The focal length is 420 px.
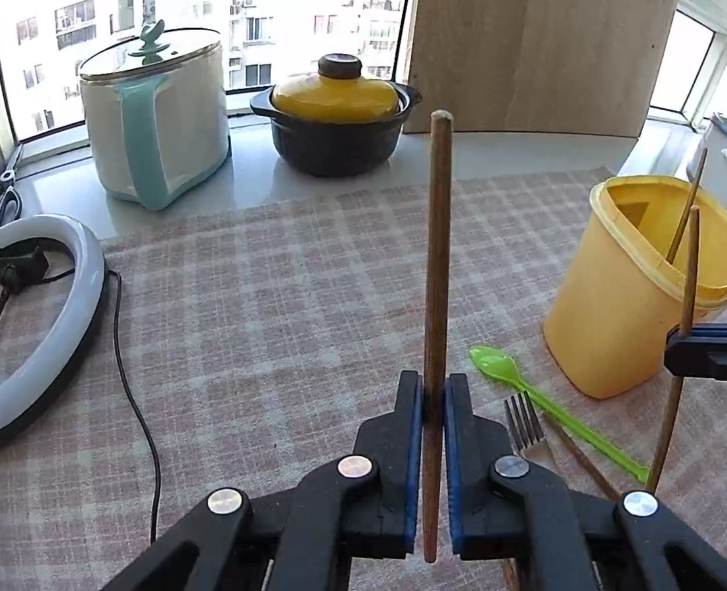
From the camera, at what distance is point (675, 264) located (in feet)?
0.936

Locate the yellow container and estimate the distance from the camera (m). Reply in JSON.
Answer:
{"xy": [624, 313], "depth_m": 0.223}

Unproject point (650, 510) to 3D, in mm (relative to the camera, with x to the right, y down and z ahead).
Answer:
(51, 42, 57)

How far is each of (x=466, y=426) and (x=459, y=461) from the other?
0.011m

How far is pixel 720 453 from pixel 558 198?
0.355 m

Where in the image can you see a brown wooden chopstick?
(436,259)

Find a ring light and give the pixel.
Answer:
(8, 327)

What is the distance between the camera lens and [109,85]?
294mm

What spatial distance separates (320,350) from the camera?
0.305 meters

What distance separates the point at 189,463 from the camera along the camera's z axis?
238 millimetres

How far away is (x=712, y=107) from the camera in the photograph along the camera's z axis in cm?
91.0

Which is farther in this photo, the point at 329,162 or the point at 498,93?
the point at 498,93

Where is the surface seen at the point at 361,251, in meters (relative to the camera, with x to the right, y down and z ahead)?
(-0.002, -0.040, 0.378)

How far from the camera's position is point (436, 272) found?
103 millimetres

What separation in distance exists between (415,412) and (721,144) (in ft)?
2.273

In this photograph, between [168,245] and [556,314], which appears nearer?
[556,314]

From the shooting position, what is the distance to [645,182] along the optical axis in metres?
0.254

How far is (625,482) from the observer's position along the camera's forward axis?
0.236 meters

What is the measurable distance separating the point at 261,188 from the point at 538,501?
0.425 m

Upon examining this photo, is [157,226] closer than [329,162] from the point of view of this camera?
Yes
